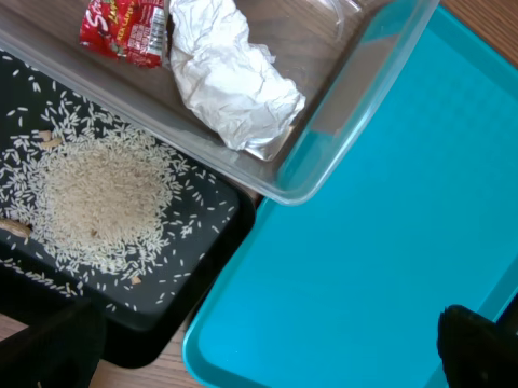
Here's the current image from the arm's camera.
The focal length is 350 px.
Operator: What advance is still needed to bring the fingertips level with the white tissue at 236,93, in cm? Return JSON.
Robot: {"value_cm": 19.0}
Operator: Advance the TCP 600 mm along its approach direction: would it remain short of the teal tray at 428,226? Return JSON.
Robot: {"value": false}
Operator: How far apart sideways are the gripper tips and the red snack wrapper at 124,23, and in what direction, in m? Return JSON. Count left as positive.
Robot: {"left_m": 0.110}
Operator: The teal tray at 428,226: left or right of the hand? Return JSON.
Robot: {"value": "right"}
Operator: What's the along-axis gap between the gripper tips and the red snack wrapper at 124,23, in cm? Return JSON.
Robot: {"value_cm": 21.5}
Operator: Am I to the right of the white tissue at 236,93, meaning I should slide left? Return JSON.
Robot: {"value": true}
